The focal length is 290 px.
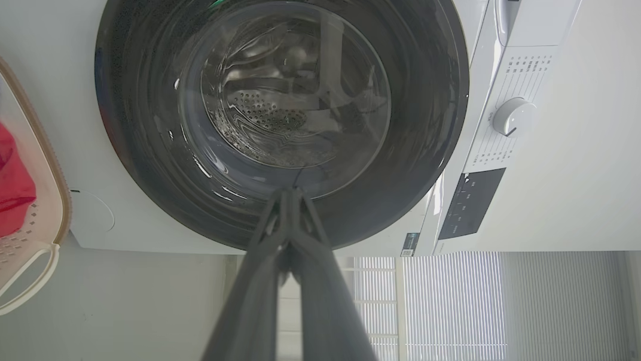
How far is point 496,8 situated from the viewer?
0.360 m

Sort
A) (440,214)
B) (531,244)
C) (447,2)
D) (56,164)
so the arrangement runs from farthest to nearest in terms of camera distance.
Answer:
(531,244) > (440,214) > (56,164) > (447,2)

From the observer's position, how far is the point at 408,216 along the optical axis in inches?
21.41

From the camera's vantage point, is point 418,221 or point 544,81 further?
point 418,221

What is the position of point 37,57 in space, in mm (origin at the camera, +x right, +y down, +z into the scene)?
(-397, -173, 370)

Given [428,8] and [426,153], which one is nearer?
[428,8]

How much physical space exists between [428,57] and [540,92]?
8.08 inches

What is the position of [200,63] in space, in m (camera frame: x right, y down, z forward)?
(-0.173, -0.168, 0.408)

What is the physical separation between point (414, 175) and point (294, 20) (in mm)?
278

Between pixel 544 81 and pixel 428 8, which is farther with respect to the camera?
pixel 544 81

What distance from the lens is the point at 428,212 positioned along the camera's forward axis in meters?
0.543

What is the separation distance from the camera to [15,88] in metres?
0.331

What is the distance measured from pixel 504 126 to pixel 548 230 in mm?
324

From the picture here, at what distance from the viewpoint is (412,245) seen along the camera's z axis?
0.586m

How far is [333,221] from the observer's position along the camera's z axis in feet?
1.664

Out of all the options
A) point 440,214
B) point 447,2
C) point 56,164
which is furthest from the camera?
point 440,214

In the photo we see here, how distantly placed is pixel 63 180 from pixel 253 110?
0.305 metres

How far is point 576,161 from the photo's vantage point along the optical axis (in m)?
0.522

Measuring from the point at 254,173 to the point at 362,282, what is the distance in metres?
1.656

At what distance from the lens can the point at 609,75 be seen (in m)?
0.432

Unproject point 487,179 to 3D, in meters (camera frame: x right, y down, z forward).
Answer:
(0.288, -0.001, 0.521)

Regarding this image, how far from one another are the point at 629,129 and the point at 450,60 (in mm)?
388

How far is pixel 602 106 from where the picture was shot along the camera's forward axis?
1.512 ft
